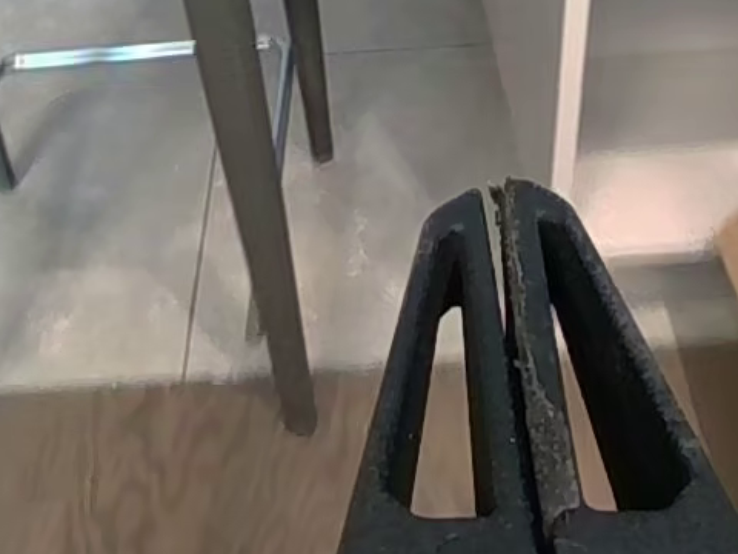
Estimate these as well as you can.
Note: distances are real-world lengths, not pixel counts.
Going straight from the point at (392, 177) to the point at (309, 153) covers 12.0 centimeters.
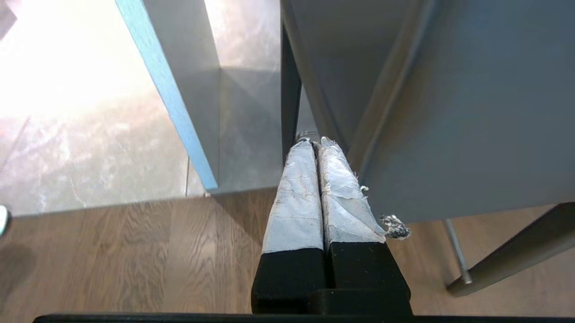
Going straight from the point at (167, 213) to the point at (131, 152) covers 29.1 centimeters.
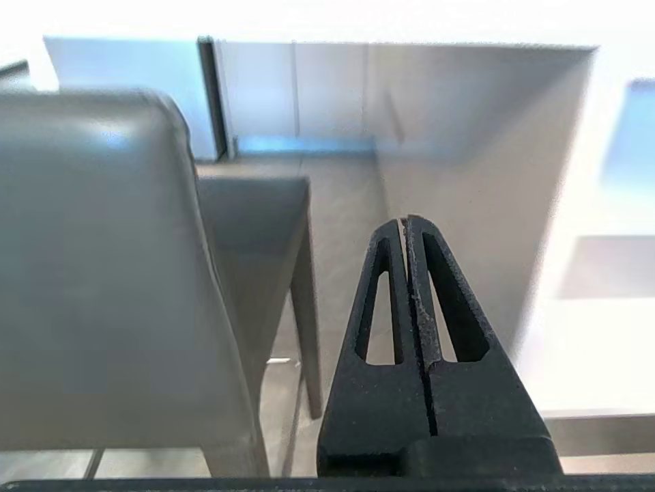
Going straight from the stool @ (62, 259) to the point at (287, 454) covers 79.2 centimeters.
